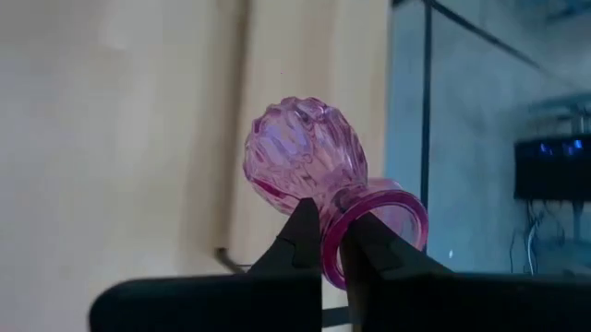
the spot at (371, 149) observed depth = 384 millimetres
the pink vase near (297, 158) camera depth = 132 millimetres
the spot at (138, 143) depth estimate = 288 millimetres
